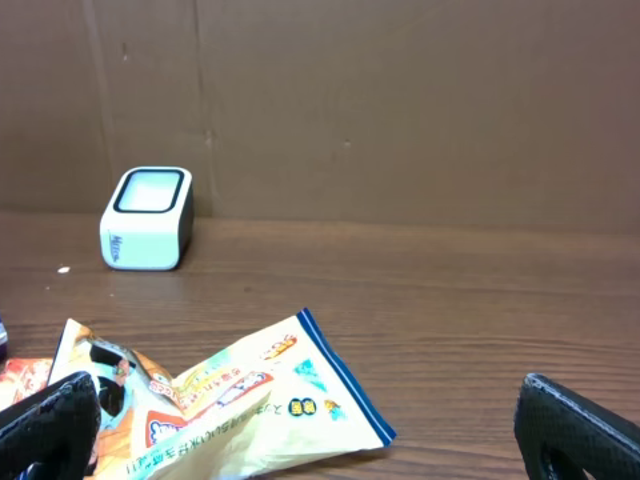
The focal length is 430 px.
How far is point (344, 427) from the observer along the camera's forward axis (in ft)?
0.91

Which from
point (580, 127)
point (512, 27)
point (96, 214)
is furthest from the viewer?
point (96, 214)

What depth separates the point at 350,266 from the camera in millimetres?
523

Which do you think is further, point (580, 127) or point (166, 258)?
point (580, 127)

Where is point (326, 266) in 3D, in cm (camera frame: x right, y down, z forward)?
(0.7, 3.1, 52.1)

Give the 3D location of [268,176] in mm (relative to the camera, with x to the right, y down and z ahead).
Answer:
(-74, -90, 617)

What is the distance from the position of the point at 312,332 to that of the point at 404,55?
0.38 metres

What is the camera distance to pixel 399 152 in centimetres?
59.6

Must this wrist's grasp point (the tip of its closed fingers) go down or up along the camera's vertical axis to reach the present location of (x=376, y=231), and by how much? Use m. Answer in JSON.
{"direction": "up", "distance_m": 0.047}

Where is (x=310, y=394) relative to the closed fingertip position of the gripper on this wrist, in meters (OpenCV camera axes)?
(-0.003, 0.068, 0.193)

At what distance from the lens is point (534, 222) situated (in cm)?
63.3

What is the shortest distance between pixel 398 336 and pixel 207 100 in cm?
39.4

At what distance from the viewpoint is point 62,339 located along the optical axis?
26.8 centimetres

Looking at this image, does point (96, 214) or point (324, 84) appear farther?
point (96, 214)

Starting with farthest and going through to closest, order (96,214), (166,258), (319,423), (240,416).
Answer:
1. (96,214)
2. (166,258)
3. (319,423)
4. (240,416)

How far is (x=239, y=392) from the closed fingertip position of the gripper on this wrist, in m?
0.20

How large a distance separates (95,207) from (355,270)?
1.363ft

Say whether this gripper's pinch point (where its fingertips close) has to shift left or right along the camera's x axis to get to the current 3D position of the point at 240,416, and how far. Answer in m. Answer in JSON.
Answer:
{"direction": "left", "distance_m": 0.043}

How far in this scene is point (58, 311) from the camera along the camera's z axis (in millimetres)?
419

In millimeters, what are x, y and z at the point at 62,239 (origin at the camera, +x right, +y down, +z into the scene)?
(-346, -1, 563)

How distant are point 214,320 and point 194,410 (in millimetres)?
134

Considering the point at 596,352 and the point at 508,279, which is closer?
the point at 596,352

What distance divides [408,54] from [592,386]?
412 millimetres

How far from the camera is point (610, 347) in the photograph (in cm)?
39.9

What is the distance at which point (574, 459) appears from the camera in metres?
0.08

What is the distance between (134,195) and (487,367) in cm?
42.0

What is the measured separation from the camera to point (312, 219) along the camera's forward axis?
642 millimetres
